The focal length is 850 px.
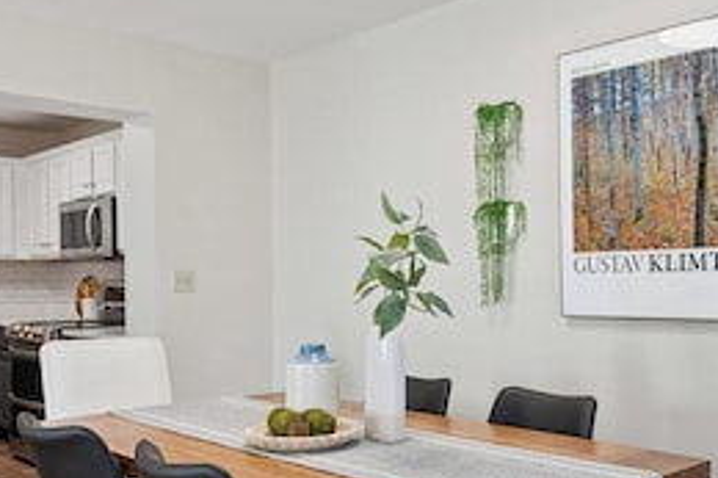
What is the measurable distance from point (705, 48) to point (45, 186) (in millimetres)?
5172

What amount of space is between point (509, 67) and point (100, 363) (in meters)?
1.98

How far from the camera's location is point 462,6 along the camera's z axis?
383 cm

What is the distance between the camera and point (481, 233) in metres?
3.62

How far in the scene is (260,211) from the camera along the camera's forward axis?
16.4ft

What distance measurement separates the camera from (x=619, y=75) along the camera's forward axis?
3.08 meters

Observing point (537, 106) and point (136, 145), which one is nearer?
point (537, 106)

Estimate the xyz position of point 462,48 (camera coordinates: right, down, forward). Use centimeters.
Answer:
(48, -85, 382)

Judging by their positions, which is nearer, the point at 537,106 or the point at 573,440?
the point at 573,440

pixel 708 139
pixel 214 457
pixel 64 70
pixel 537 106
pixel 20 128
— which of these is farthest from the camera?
pixel 20 128

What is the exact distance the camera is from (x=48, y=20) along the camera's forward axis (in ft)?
14.0

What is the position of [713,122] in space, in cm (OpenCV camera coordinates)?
(121, -40, 275)

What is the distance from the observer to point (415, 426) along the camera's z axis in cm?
253

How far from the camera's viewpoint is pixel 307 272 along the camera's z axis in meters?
4.73

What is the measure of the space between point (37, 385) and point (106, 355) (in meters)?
2.66

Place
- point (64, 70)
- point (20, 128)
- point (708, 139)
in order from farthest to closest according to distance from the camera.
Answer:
point (20, 128) → point (64, 70) → point (708, 139)

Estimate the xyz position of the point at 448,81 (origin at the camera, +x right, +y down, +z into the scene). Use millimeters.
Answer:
(427, -711, 3885)

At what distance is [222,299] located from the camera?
4838 millimetres

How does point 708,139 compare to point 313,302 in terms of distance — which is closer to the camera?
point 708,139

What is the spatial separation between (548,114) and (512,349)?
39.0 inches

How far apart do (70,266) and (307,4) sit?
4111mm

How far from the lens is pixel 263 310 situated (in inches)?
196

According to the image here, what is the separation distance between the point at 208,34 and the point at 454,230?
5.56ft
